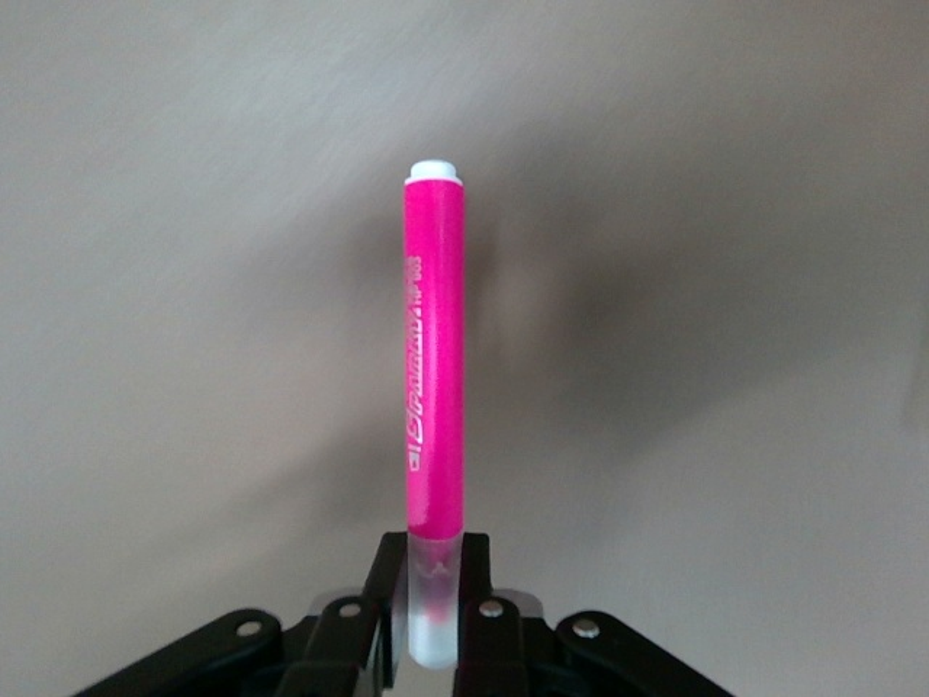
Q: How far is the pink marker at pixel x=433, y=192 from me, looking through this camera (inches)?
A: 5.0 in
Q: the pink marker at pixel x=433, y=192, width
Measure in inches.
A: 0.5 in
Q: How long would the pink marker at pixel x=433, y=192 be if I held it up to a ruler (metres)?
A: 0.126 m
